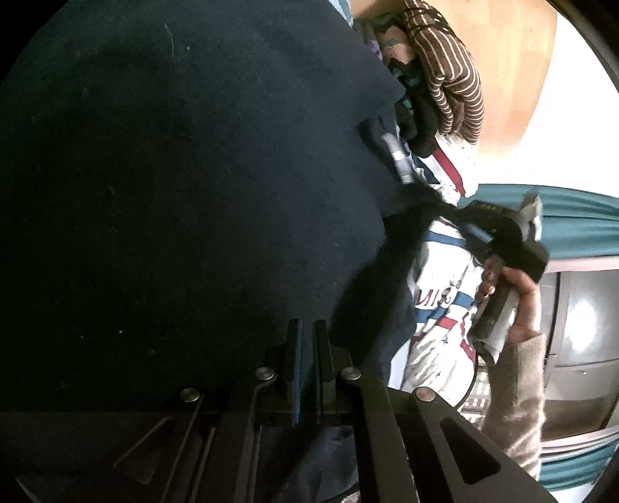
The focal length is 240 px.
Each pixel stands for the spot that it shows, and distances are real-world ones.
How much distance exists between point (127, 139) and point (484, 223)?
32.0 centimetres

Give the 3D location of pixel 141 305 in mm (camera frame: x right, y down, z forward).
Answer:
(-76, 20, 89)

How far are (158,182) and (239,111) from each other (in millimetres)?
64

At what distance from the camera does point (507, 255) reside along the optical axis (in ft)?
0.615

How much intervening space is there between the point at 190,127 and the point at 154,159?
0.086ft

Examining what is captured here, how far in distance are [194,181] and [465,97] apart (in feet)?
1.147

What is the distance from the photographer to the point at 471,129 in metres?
0.277

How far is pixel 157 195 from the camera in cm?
9.4

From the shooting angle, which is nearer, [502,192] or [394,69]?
[394,69]

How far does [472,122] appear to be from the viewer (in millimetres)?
256

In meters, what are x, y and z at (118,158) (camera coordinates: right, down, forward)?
(-0.084, -0.046, 0.074)

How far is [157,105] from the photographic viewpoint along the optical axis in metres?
0.080

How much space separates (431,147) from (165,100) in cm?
44.2

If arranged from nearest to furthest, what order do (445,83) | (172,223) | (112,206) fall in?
(112,206) < (172,223) < (445,83)

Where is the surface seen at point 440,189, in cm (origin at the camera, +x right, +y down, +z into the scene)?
(39.1, -21.2, 59.6)

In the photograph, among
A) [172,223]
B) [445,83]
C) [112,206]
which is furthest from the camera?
[445,83]

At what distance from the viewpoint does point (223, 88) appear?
10.4 centimetres

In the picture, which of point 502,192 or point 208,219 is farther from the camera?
point 502,192

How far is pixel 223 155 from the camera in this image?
0.115m

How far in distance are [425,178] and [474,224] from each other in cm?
43.1

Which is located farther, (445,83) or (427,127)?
(427,127)

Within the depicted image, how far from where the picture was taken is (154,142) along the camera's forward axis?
85 millimetres

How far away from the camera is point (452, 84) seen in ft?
0.664
